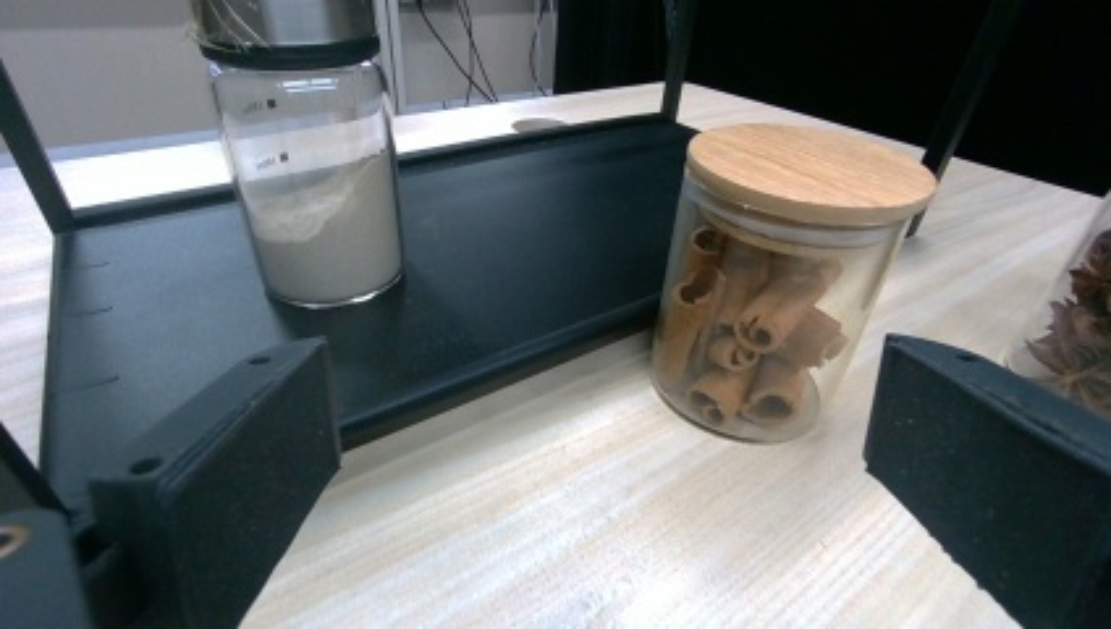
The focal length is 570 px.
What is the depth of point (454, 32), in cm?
179.0
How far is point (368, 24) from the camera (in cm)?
21.5
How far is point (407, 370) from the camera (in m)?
0.222
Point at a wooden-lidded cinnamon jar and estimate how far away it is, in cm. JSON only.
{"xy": [787, 286], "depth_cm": 18.2}
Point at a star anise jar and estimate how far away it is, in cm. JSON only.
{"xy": [1080, 326], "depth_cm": 22.5}
